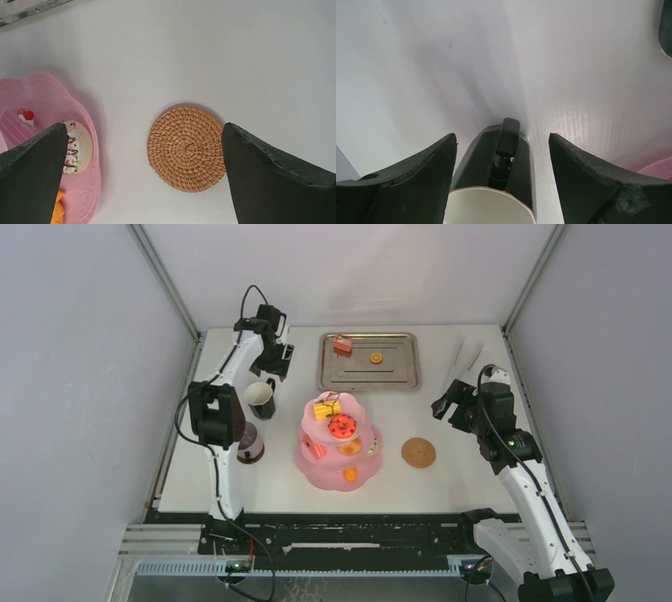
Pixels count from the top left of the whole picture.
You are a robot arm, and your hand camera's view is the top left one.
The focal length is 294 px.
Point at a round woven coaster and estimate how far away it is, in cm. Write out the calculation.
Pixel: (186, 148)
Opposite edges: (182, 104), (188, 192)
Span in the image = √((188 - 182)² + (192 - 104)²) = 88 px
Physical span ≈ 10.0 cm
Depth = focal length · physical span / span in the image = 294 · 10.0 / 88 = 33.4 cm
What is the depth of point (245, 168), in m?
0.12
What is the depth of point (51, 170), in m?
0.12
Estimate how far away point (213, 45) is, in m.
0.34
